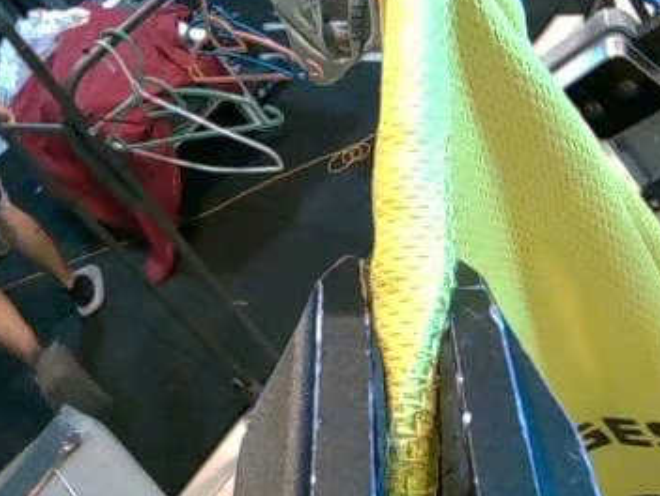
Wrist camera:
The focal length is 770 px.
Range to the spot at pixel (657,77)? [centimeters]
28.2 cm

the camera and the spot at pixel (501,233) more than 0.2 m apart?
no

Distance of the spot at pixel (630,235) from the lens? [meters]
0.136 m

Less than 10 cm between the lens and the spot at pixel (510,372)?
yes

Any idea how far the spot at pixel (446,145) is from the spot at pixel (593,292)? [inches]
2.4 in

